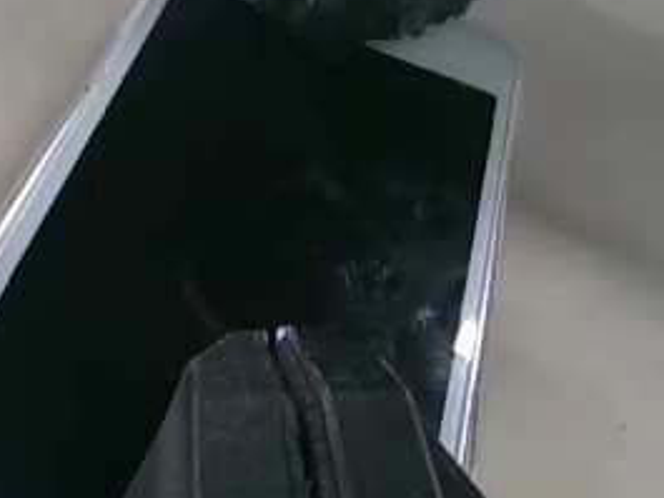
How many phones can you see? One
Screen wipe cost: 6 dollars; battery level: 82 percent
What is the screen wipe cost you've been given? 6 dollars
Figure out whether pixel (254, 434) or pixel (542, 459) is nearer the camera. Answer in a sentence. Pixel (254, 434) is closer to the camera.
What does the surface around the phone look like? Plain, pale beige-grey
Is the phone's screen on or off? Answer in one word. Off
